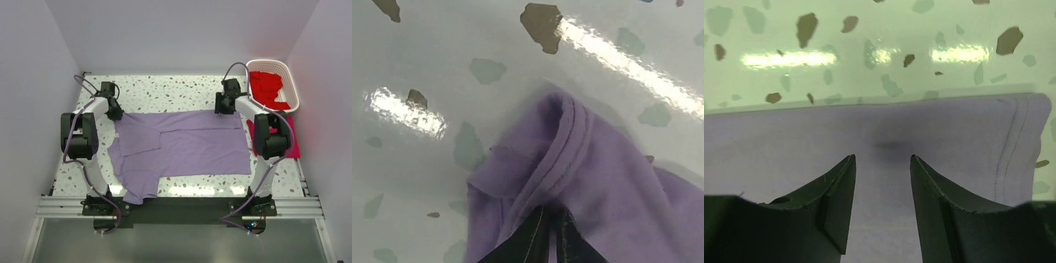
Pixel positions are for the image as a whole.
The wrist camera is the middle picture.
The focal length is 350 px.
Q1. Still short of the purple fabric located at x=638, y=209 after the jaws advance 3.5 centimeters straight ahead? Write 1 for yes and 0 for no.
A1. 0

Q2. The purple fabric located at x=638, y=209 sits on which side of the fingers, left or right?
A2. right

